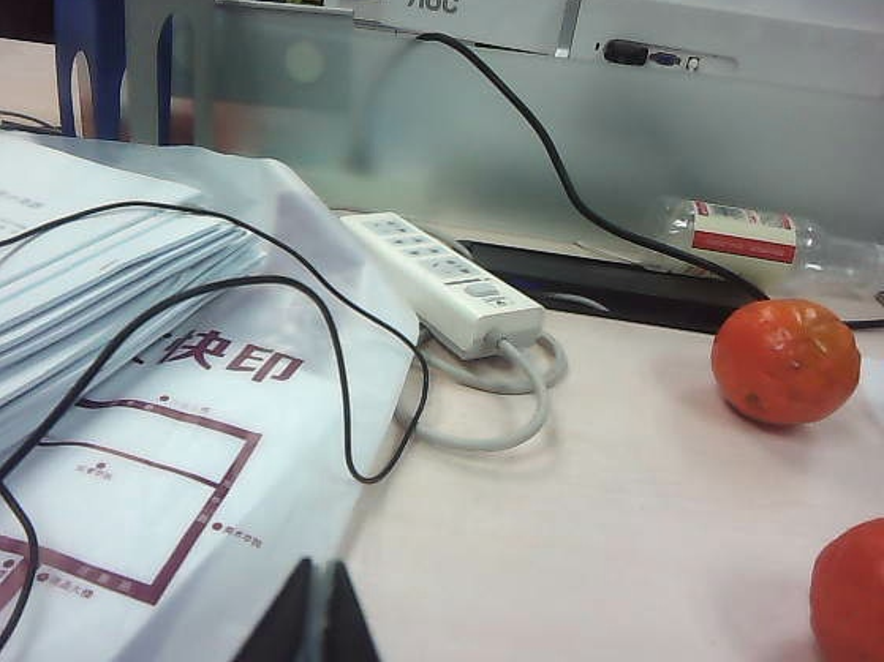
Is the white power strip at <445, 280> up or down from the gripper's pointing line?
Down.
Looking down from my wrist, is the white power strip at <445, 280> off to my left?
No.
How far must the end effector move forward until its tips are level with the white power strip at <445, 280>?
0.355m.
